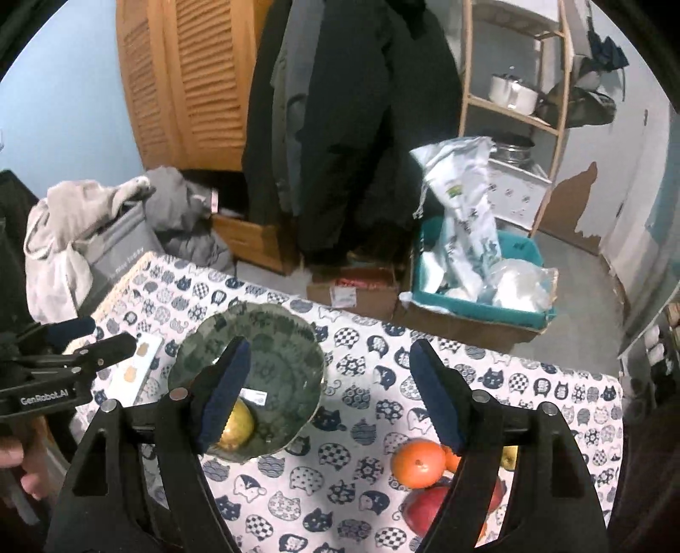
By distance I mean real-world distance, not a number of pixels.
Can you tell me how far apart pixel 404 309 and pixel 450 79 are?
650 millimetres

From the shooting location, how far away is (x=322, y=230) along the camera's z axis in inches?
24.23

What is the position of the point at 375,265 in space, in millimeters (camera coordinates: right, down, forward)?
(156, -32, 869)

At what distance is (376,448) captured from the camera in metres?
0.286

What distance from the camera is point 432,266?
58.4 centimetres

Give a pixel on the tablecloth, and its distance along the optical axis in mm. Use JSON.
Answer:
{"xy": [361, 383], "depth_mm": 337}

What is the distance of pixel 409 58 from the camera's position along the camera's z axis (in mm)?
392

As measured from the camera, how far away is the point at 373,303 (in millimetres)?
785

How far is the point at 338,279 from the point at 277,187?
370 mm

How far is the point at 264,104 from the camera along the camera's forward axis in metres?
0.504

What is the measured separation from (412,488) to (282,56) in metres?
0.787

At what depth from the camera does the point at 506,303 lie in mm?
471

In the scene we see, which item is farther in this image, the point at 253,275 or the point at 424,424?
the point at 253,275

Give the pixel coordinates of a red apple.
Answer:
(429,506)

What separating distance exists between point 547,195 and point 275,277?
3.249 ft

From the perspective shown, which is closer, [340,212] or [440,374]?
[440,374]

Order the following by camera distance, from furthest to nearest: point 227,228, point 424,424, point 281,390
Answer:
point 227,228 → point 281,390 → point 424,424

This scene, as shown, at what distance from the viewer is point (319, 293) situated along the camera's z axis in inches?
31.22

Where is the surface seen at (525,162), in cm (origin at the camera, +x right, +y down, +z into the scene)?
(60.3, -34.5, 57.9)
